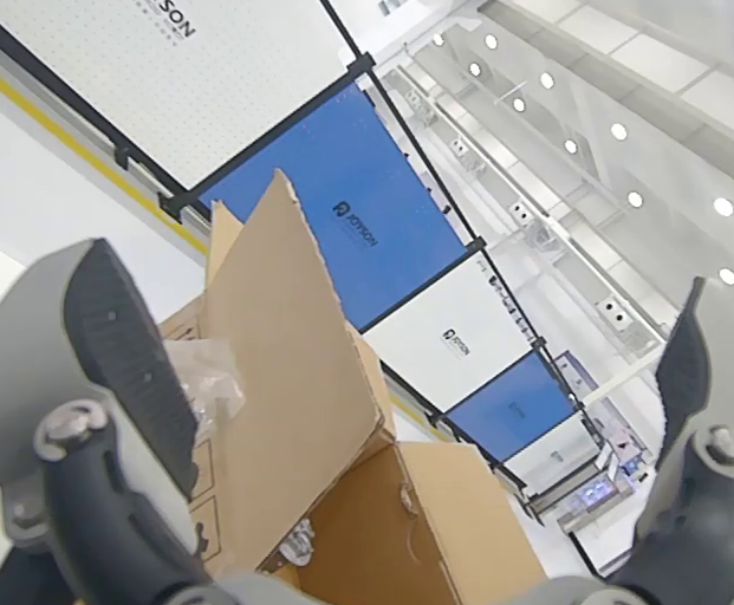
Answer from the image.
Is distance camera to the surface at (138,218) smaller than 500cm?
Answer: Yes
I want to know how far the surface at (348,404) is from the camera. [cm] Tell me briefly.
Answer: Looks like 29cm.
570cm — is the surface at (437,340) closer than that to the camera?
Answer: Yes
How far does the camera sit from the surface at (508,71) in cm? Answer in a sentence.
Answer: I'd say 828cm.
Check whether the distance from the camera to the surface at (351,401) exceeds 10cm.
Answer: Yes
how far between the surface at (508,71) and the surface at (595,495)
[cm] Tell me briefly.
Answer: Close to 605cm.
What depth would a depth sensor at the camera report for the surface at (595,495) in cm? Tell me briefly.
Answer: 619cm, roughly.
